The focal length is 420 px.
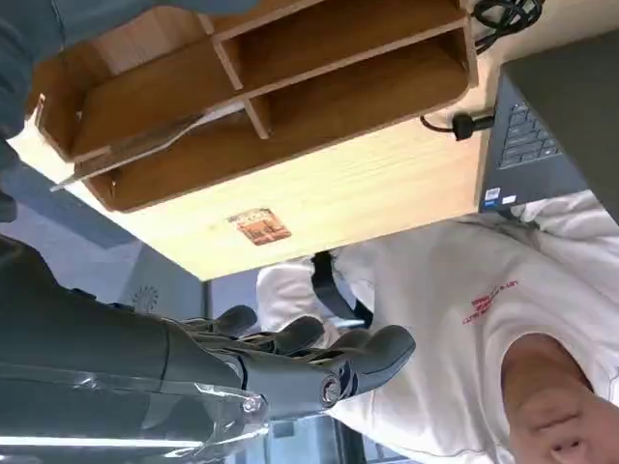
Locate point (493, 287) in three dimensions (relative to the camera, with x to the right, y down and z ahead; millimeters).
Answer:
(313, 95, 718)

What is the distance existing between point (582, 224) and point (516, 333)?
0.216m

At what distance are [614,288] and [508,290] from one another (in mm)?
152

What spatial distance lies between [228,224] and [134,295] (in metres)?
0.969

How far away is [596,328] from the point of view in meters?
0.631

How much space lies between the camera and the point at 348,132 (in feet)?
0.649

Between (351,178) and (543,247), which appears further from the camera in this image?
(543,247)

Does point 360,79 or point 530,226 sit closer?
point 360,79

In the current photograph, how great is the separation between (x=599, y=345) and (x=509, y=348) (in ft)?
0.413

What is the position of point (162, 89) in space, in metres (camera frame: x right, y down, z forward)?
(-0.076, -0.074, 0.214)

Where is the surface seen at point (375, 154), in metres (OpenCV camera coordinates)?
(0.068, -0.080, 0.433)

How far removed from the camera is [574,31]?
12.58 inches

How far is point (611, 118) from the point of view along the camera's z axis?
10.58 inches

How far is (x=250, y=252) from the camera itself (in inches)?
23.83

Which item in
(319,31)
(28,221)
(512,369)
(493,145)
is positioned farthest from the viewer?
(28,221)

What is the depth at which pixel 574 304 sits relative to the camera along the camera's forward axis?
0.649 meters

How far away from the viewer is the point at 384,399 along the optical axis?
0.686 meters

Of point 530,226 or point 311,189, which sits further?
point 530,226

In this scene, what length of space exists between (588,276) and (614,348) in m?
0.112

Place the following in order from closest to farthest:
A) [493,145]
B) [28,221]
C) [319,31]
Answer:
[319,31] < [493,145] < [28,221]

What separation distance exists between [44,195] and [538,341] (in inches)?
68.12

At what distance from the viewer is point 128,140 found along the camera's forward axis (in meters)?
0.205

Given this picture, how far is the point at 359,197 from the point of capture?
20.07 inches
